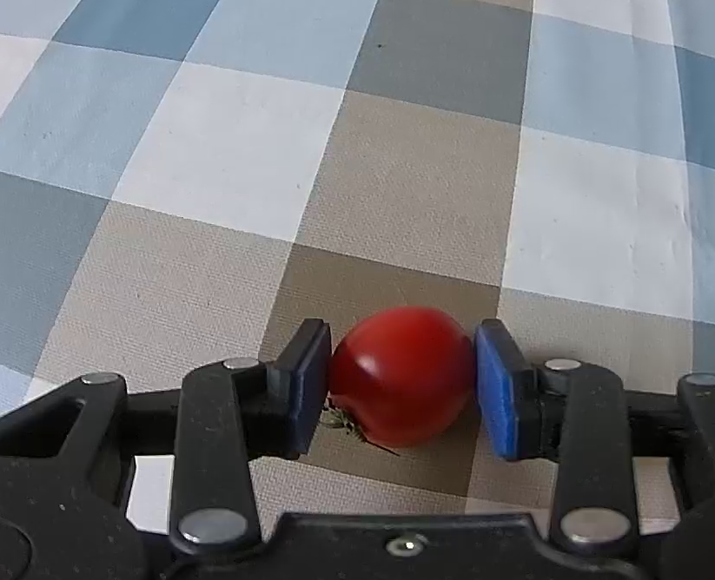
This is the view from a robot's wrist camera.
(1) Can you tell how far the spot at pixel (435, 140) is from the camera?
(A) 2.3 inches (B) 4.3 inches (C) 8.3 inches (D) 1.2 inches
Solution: C
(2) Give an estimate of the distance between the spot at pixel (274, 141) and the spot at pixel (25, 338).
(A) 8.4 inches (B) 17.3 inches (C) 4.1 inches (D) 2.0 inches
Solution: C
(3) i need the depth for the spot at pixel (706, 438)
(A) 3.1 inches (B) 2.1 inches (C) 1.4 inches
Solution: A
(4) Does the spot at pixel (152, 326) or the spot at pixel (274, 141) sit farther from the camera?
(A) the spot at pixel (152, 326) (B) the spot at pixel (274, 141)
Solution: B
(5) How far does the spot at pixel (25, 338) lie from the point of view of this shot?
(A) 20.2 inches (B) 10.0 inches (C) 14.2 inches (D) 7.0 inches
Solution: D
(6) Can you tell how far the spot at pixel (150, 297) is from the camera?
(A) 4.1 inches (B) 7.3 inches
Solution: B
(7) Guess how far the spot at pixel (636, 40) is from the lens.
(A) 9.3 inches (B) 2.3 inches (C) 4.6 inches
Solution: A
